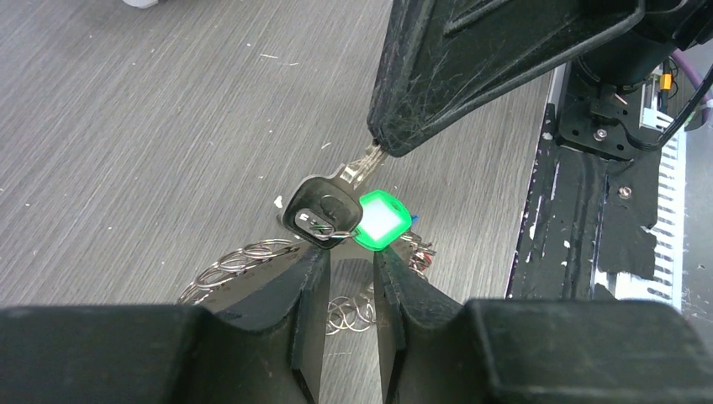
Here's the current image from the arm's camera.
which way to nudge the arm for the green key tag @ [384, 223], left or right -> The answer is right.
